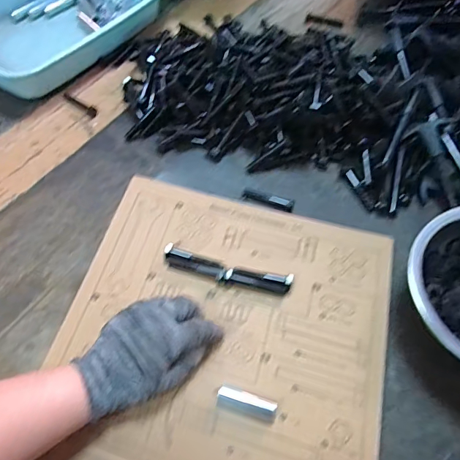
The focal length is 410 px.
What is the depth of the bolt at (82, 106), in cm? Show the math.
Endpoints: (65, 93), (96, 116)
Physical size ~ 5.5 cm
Size in the image = sqrt((96 - 65)**2 + (116 - 93)**2) = 39 px
Distance = focal length * physical size / size in the image = 410 * 5.5 / 39 = 57.8 cm
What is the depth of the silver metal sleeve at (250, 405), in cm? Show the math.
Endpoints: (217, 393), (276, 414)
Physical size ~ 5.4 cm
Size in the image = sqrt((276 - 217)**2 + (414 - 393)**2) = 63 px
Distance = focal length * physical size / size in the image = 410 * 5.4 / 63 = 35.1 cm
